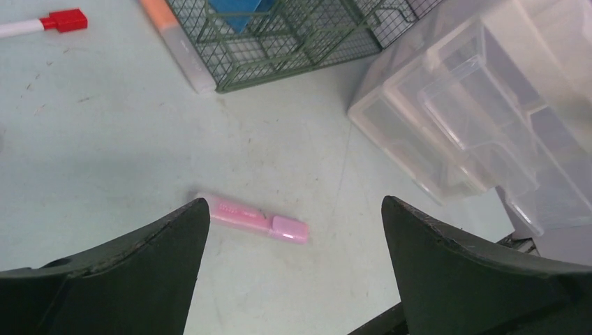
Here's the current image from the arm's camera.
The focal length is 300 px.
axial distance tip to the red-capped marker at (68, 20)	17.6 cm
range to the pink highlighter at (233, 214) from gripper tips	13.4 cm
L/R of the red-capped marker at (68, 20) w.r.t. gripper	left
